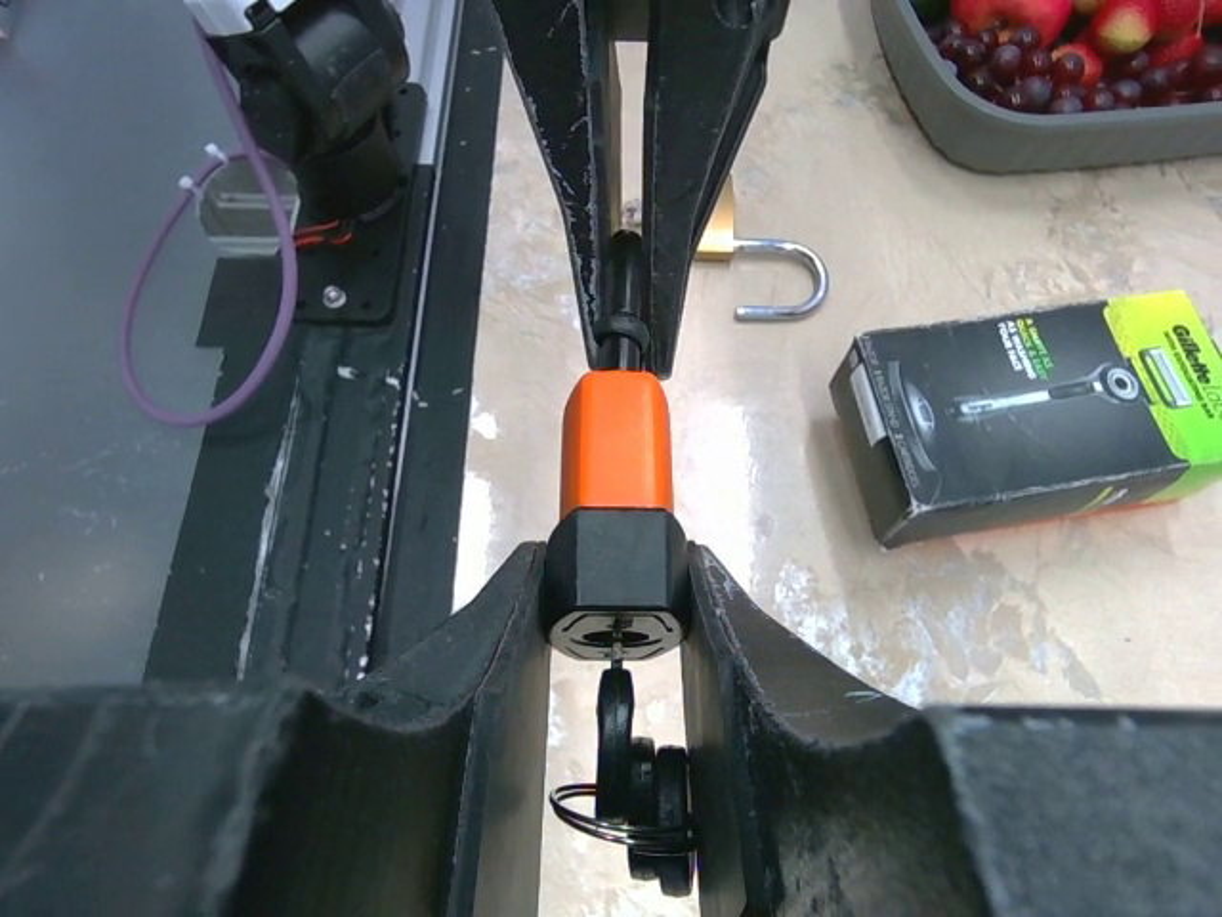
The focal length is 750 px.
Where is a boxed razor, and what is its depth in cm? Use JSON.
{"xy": [1033, 415], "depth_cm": 35.9}
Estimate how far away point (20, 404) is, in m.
0.432
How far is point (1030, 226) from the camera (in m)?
0.500
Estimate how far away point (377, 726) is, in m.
0.042
